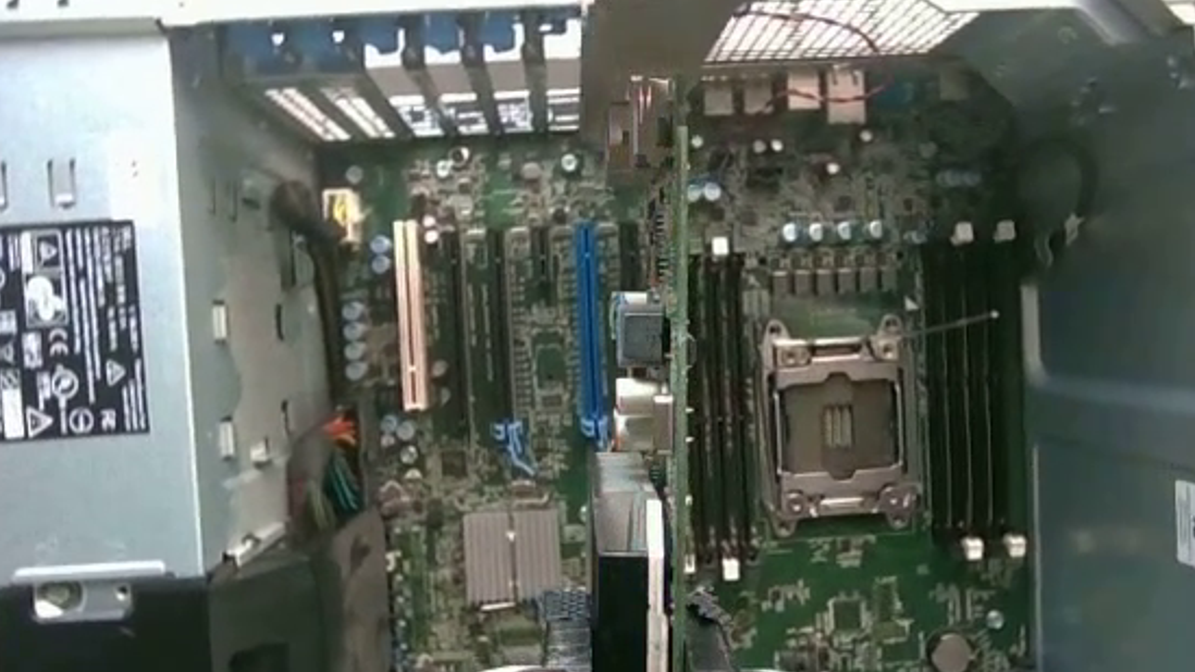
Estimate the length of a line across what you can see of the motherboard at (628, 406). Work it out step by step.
Physical span ≈ 31.2 cm
Edges: (355, 425), (1018, 380)
Apparent span = sqrt((1018 - 355)^2 + (425 - 380)^2) = 665 px
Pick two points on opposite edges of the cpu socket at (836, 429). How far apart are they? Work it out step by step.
Physical span ≈ 8.4 cm
Edges: (832, 339), (841, 515)
Apparent span = sqrt((841 - 832)^2 + (515 - 339)^2) = 176 px
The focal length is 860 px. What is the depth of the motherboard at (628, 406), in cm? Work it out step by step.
Distance = focal length * physical span / apparent span = 860 * 31.2 / 665 = 40.3 cm
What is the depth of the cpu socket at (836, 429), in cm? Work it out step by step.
Distance = focal length * physical span / apparent span = 860 * 8.4 / 176 = 41.0 cm
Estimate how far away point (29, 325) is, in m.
0.252
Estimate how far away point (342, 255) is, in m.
0.399
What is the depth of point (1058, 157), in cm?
36.7
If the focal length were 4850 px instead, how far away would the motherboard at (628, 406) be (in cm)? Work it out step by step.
Distance = focal length * physical span / apparent span = 4850 * 31.2 / 665 = 227.5 cm
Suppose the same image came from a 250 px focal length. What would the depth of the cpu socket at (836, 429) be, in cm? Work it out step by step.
Distance = focal length * physical span / apparent span = 250 * 8.4 / 176 = 11.9 cm
